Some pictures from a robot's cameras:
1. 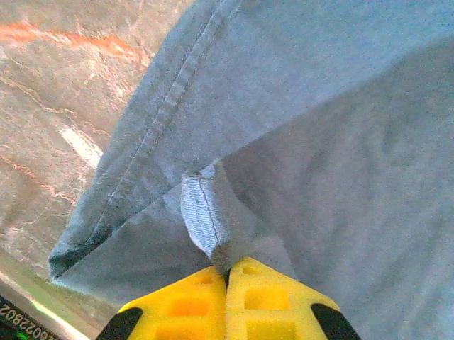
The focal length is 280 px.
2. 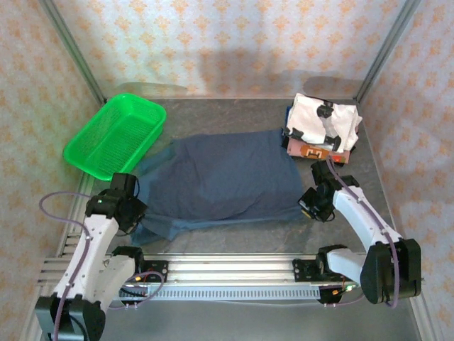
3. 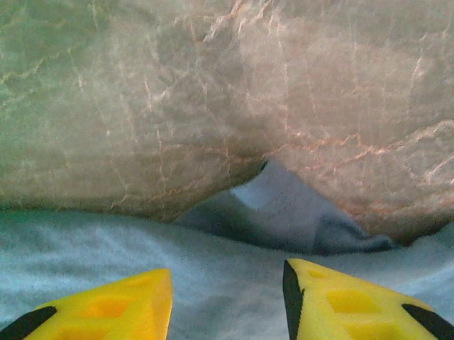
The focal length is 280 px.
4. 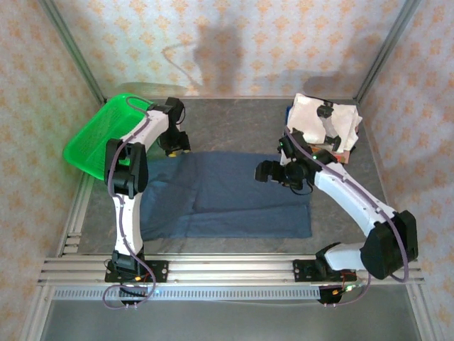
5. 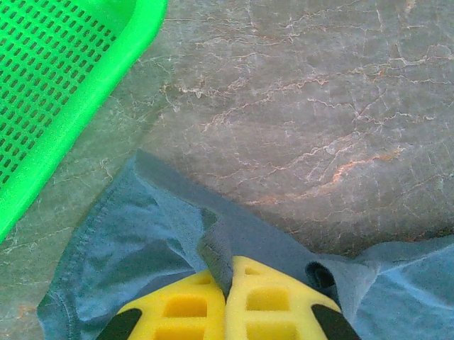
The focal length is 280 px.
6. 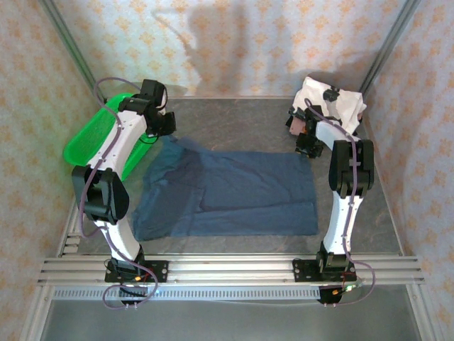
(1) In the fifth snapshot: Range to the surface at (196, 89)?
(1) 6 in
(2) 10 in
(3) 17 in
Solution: (2) 10 in
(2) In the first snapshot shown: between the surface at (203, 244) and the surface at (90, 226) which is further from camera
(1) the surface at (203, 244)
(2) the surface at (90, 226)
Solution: (2) the surface at (90, 226)
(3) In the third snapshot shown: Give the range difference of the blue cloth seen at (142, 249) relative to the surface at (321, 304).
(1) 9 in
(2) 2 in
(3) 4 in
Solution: (2) 2 in
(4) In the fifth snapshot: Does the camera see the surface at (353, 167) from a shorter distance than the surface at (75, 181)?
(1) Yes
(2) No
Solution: (2) No
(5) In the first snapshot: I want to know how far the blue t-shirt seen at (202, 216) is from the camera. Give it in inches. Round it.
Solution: 4 in.
